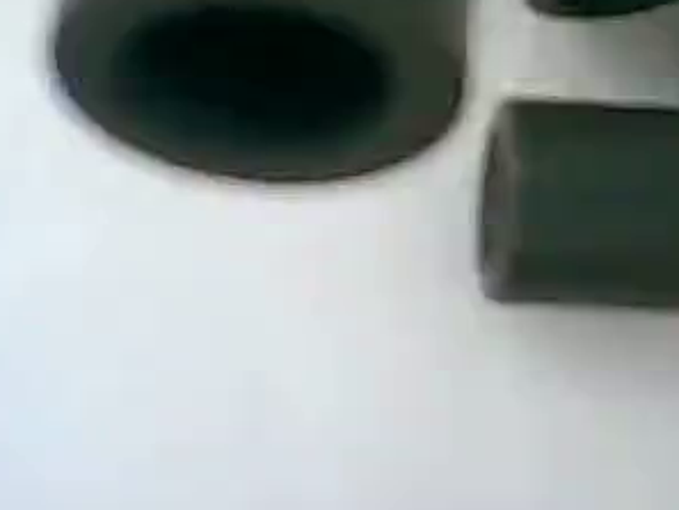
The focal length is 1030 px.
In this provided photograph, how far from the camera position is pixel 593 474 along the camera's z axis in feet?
0.78

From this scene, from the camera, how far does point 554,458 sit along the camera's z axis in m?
0.24

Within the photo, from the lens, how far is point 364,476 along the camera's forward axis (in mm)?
252

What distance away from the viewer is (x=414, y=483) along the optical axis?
0.25 metres

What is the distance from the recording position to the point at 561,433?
235mm

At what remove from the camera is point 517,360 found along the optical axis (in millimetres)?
233

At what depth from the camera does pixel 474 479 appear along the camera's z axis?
24.4 centimetres

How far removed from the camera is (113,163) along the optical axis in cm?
24.3

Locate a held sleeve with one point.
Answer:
(268, 40)

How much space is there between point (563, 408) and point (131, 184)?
0.361 ft

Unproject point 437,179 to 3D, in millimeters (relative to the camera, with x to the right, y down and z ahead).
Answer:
(21, -16, 224)

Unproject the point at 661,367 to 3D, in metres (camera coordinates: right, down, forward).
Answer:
(0.071, 0.025, 0.224)

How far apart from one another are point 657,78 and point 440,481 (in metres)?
0.11
